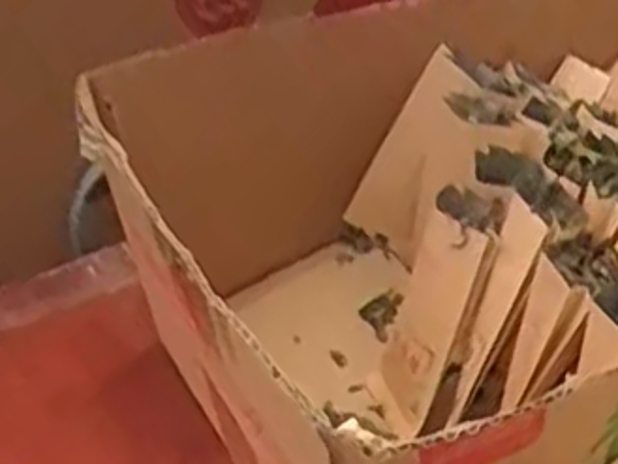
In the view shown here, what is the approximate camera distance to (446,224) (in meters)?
0.414

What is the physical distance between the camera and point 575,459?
34.3 centimetres

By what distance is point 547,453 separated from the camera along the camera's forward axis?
0.335 meters

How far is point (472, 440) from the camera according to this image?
1.038 feet

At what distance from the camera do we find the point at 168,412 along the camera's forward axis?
505 mm

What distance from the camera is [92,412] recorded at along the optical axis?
1.700ft

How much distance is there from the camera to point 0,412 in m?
0.526

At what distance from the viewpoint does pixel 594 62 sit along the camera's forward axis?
0.564m

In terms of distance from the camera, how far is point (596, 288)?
1.170ft
